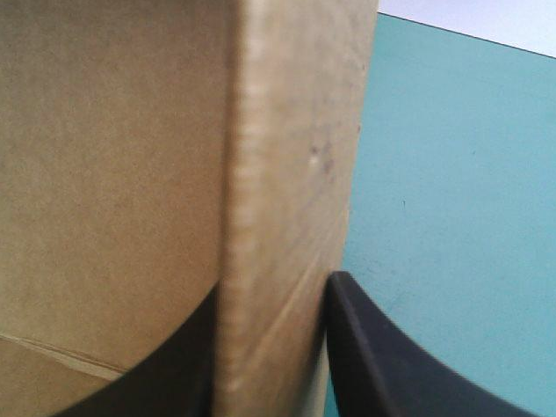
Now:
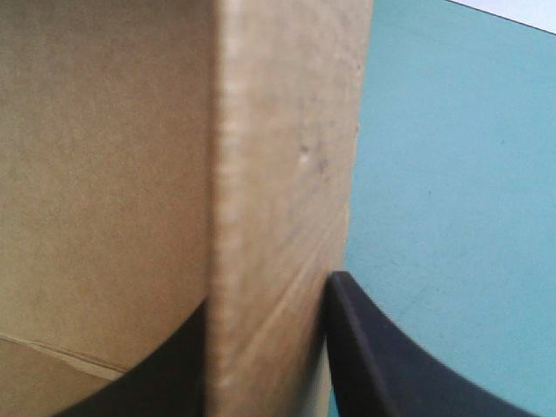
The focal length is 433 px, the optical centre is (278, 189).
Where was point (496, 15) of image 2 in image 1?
[467, 34]
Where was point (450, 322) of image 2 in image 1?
[426, 327]
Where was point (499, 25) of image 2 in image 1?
[469, 44]
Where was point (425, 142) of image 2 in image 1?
[400, 155]
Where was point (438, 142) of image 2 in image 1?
[413, 155]
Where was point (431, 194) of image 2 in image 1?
[407, 204]
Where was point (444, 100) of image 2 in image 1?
[417, 115]
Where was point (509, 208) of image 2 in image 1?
[481, 216]
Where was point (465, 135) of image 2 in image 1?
[438, 147]
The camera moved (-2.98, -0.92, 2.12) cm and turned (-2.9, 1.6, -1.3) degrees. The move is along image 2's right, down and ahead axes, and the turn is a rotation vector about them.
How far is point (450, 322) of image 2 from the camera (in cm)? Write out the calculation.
In image 1: (426, 327)
Lens distortion: small
Corrected for the turn = (426, 327) rotated by (2.9, -1.6, 1.3) degrees = (408, 305)
Disparity in x = 408 - 450 = -42 px
Pixels from centre = 408 - 278 = 130 px
Depth = (focal length * move right - pixels from centre * move ahead) / disparity = (433 * (-2.98) - 130 * 2.12) / (-42) = (-1290.34 - 275.6) / (-42) = -1565.94 / (-42) = 37.3 cm
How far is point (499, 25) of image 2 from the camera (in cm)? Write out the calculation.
In image 1: (469, 44)
Lens distortion: small
Corrected for the turn = (469, 44) rotated by (2.9, -1.6, 1.3) degrees = (462, 25)
Disparity in x = 462 - 499 = -37 px
Pixels from centre = 462 - 278 = 184 px
Depth = (focal length * move right - pixels from centre * move ahead) / disparity = (433 * (-2.98) - 184 * 2.12) / (-37) = (-1290.34 - 390.08) / (-37) = -1680.42 / (-37) = 45.4 cm
